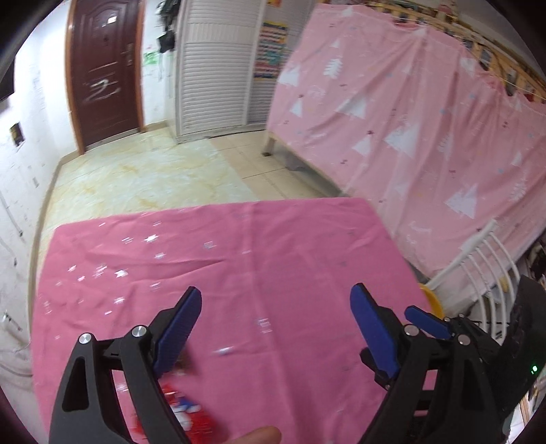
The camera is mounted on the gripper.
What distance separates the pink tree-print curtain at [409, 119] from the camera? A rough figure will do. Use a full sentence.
In this image, the depth of the pink tree-print curtain at [409, 119] is roughly 87 cm.

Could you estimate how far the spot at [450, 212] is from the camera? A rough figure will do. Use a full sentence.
The spot at [450, 212] sits 84 cm from the camera.

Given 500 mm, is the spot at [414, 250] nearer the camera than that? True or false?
false

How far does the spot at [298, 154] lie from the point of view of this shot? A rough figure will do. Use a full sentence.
The camera is separated from the spot at [298, 154] by 151 cm.

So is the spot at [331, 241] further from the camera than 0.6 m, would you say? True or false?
false

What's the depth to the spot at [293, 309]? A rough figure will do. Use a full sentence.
The spot at [293, 309] is at a depth of 22 cm.

